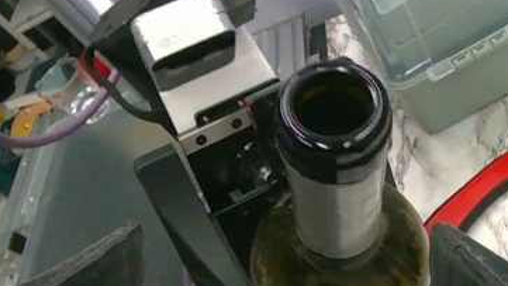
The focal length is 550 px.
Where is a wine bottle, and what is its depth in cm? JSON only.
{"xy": [338, 268], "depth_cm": 19.0}
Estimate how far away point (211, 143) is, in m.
0.29
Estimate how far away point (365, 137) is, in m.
0.12
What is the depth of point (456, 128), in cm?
62.6
